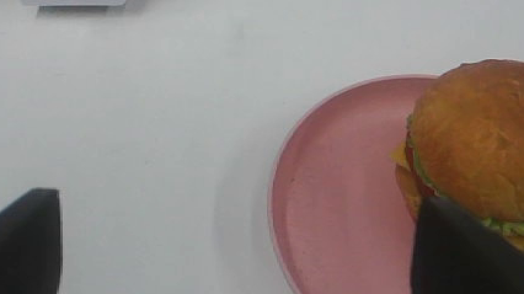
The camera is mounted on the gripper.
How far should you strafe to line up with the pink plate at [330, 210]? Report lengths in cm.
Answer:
For the pink plate at [330, 210]: 6.0 cm to the right.
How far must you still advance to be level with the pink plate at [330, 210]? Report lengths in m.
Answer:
0.234 m along the approach axis.
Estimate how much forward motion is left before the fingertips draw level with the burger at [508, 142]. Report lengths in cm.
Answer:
Roughly 17.0 cm ahead of the tips.
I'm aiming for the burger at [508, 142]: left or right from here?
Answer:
Right, no doubt.
